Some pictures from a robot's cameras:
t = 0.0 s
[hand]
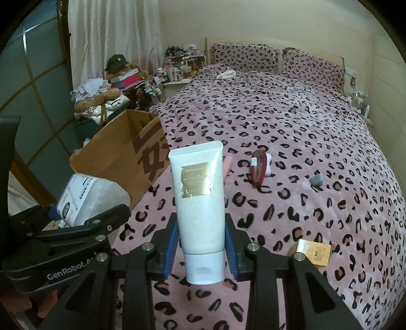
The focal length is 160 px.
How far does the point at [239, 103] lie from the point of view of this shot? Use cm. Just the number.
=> 72.6
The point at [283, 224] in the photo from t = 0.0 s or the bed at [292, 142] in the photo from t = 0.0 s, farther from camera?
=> bed at [292, 142] in the photo from t = 0.0 s
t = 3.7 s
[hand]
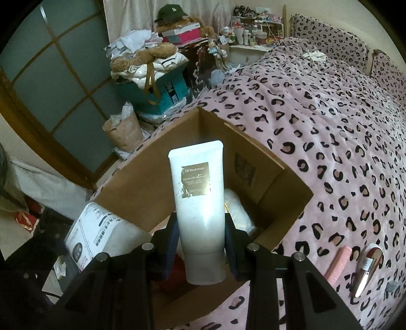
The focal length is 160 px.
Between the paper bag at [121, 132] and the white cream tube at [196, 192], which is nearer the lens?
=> white cream tube
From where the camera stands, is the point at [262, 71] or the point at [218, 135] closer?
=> point at [218, 135]
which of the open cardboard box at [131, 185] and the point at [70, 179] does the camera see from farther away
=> point at [70, 179]
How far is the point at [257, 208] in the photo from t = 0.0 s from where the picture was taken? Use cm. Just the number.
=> 33.2
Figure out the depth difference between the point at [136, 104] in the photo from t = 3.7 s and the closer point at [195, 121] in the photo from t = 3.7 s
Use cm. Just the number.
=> 71.8
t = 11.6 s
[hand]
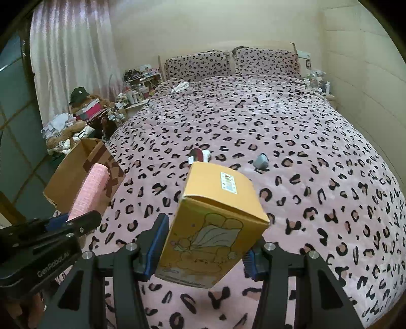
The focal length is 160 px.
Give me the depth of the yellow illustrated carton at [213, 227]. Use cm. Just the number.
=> 7.1
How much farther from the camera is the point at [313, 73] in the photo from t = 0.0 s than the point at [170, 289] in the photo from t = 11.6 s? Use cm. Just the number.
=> 73.8
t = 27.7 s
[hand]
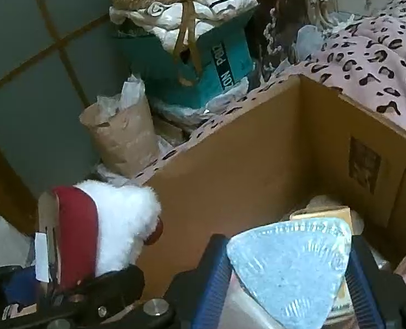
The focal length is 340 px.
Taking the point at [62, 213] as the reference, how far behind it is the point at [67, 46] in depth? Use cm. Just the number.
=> 101.5
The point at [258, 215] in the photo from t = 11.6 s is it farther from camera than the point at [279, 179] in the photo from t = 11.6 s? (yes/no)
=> No
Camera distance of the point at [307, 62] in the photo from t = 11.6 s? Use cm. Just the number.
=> 112.4
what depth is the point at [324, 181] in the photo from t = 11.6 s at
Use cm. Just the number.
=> 30.7
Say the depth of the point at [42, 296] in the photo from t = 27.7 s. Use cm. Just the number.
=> 14.6
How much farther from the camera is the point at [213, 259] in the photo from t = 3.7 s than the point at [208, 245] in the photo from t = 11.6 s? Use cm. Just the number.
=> 2.3
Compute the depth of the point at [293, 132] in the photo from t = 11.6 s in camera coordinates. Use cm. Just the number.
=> 47.9
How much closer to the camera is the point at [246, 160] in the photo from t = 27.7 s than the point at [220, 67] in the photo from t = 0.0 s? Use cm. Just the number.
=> 91.8
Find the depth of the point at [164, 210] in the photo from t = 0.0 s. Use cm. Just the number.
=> 37.2
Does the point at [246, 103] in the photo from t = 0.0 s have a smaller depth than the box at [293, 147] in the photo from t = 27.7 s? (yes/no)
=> No
